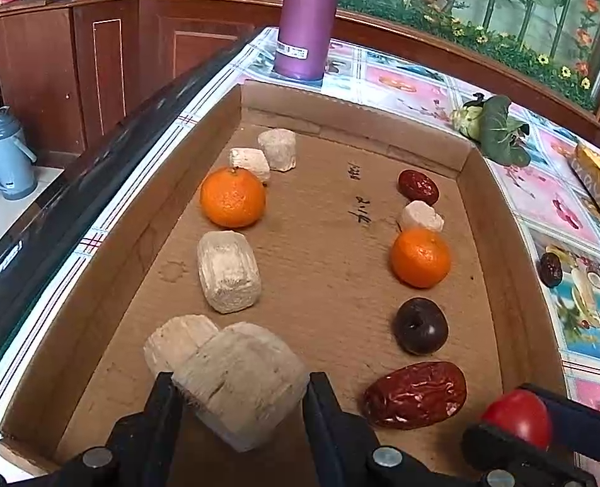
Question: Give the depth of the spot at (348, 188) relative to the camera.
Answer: around 26.8 cm

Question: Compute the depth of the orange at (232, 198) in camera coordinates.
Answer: around 20.1 cm

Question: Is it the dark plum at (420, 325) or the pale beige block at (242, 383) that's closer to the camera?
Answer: the pale beige block

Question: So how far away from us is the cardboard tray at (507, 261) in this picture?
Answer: around 21.8 cm

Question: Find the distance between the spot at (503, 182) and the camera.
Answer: around 35.7 cm

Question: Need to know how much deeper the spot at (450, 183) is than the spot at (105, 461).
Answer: around 25.0 cm

